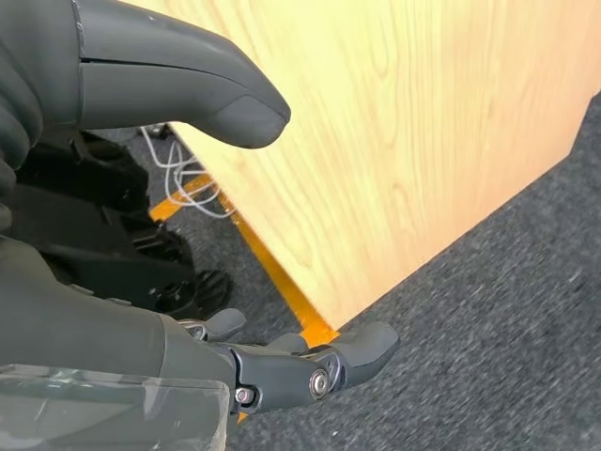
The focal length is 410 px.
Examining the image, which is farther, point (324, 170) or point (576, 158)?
point (576, 158)

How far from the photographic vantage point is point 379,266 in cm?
65.6

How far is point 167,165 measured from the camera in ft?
3.415

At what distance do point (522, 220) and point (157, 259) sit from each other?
63.7 centimetres

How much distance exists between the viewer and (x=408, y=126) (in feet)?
1.498

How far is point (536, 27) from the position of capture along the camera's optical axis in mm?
463

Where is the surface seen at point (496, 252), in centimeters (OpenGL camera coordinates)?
(34.3, -4.7, -71.8)

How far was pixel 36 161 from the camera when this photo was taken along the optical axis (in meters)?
0.412

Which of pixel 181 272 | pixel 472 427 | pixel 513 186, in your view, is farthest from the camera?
pixel 513 186

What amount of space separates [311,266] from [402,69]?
267mm

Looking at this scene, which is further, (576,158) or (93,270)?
(576,158)

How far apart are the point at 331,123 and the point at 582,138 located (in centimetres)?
63.9

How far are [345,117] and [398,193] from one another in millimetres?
179

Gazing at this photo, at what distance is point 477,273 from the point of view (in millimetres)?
710

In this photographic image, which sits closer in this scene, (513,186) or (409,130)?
(409,130)

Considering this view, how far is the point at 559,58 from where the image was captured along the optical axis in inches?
20.89

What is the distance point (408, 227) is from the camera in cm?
62.0

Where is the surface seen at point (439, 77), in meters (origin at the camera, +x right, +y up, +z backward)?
(0.146, 0.156, -0.431)

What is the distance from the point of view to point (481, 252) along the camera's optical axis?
0.727 meters

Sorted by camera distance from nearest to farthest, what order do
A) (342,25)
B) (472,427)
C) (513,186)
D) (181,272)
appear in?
(342,25) → (181,272) → (472,427) → (513,186)

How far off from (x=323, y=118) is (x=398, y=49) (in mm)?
92

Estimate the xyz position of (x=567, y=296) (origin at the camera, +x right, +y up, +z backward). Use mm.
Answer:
(423, -112, -648)

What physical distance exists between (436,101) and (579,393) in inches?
18.37
